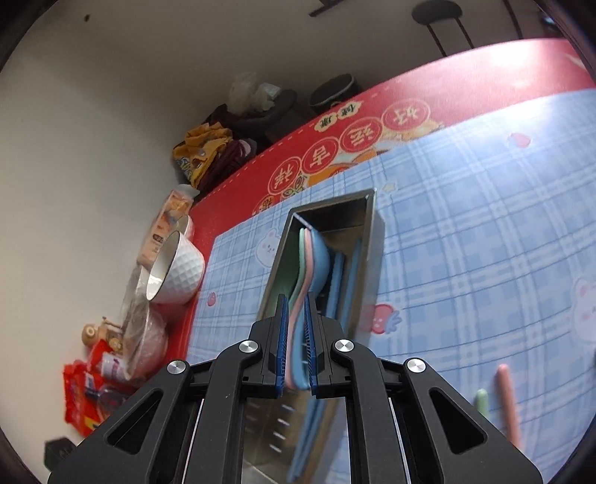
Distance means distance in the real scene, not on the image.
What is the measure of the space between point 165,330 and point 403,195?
1.557 feet

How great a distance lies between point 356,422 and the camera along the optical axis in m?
0.047

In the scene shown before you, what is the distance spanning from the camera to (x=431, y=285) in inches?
5.77

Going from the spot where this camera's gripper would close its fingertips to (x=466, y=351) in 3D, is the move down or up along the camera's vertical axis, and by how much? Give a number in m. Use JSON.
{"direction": "down", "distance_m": 0.031}

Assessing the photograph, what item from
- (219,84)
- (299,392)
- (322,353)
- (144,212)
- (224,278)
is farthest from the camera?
(219,84)

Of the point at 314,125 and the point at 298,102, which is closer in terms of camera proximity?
the point at 314,125

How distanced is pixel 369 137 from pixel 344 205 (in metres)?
0.146

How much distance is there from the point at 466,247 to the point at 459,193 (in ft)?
0.170

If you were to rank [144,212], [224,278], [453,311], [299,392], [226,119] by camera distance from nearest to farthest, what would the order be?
1. [453,311]
2. [299,392]
3. [224,278]
4. [144,212]
5. [226,119]

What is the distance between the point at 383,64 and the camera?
73.9 centimetres

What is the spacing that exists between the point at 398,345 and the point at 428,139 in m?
0.212

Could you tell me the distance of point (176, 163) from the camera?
85.7 cm

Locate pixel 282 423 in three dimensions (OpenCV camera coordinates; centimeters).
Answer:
(-1.1, 16.0, 16.5)

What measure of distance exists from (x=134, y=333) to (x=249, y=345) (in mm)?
425

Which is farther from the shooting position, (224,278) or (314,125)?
(314,125)

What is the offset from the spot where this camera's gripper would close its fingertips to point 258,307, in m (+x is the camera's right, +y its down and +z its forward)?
(-0.043, 0.034, 0.133)

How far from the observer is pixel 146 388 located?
5.1cm

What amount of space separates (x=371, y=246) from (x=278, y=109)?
862mm

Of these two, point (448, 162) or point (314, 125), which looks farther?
point (314, 125)

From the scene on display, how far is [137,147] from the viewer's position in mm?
712

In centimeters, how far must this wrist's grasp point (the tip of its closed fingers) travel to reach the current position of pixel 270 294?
7.4

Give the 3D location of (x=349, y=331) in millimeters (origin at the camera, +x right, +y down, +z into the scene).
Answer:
(35, 52, 134)

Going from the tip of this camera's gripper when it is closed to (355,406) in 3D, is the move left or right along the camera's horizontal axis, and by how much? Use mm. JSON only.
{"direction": "right", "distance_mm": 16}

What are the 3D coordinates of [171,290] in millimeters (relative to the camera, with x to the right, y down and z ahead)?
(-208, 74, 347)

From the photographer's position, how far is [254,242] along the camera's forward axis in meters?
0.332

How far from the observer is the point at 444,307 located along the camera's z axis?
0.132 meters

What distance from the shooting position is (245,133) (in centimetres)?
81.3
